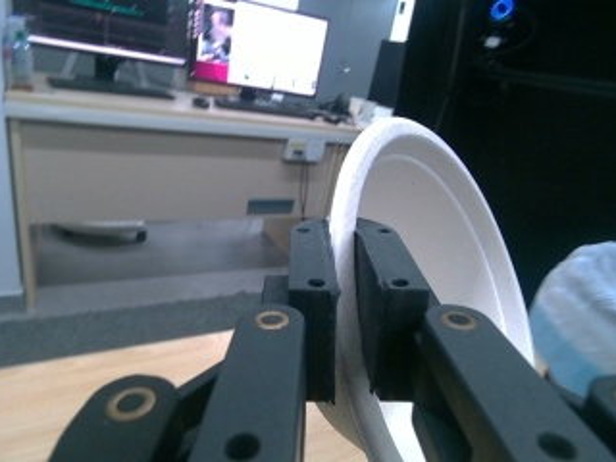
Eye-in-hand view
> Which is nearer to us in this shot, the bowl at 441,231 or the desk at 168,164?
The bowl is the nearer one.
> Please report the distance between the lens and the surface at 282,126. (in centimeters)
Roughly 159 cm from the viewpoint.
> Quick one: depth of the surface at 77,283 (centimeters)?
Estimated at 161 cm.
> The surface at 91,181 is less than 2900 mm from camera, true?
Yes
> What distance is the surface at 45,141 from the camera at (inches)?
49 in.
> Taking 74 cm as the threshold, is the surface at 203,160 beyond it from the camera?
Yes
